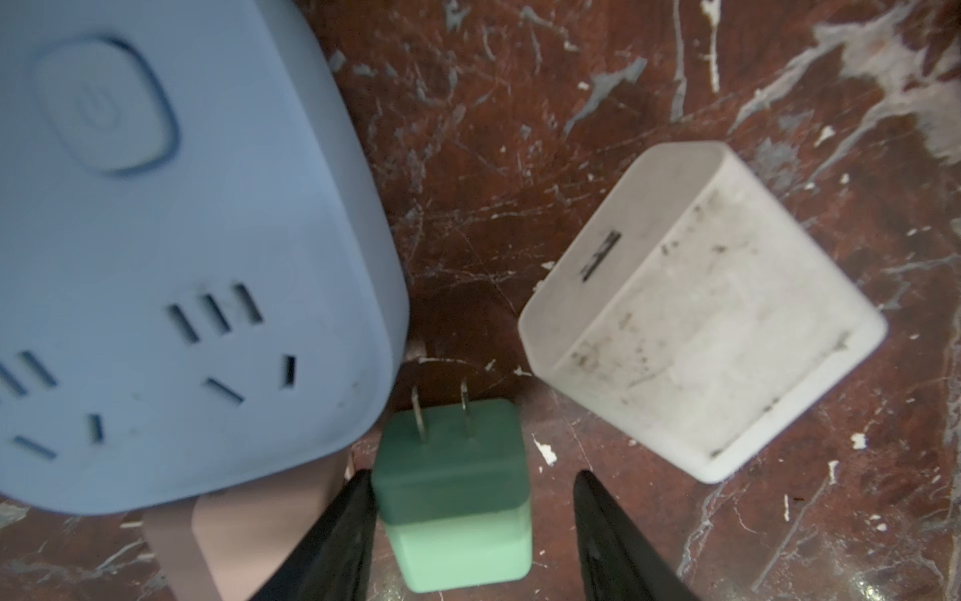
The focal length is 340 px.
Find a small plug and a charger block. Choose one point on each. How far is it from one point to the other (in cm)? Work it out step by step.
Small plug: at (452, 484), depth ≈ 8.6 cm
Charger block: at (701, 312), depth ≈ 6.6 cm
Gap in the image plane ≈ 6.5 cm
Depth gap = 8.6 − 6.6 = 2.0 cm
Distance = √(gap in the image plane² + depth gap²) = √(6.5² + 2.0²) = 6.8 cm
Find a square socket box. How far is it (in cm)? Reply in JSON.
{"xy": [182, 260], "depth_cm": 5.7}
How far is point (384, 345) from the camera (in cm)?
6.6
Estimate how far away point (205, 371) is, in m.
0.065
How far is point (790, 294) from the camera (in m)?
0.066
